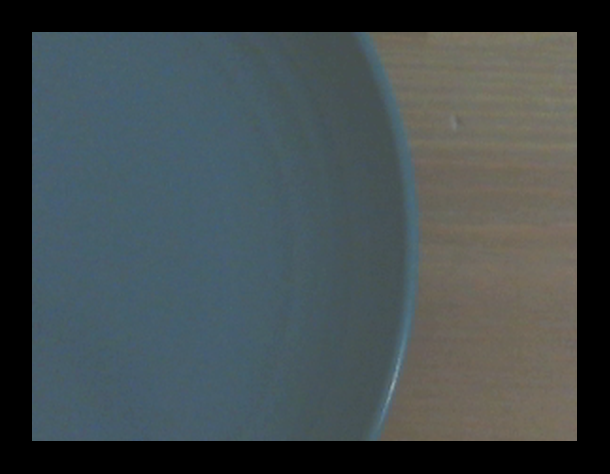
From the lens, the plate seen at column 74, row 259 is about 25 cm away.
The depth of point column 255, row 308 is 25 cm.
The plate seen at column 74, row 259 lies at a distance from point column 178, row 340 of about 3 cm.
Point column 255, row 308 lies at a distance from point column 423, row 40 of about 7 cm.
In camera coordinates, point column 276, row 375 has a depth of 24 cm.
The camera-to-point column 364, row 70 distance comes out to 23 cm.
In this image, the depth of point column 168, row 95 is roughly 25 cm.
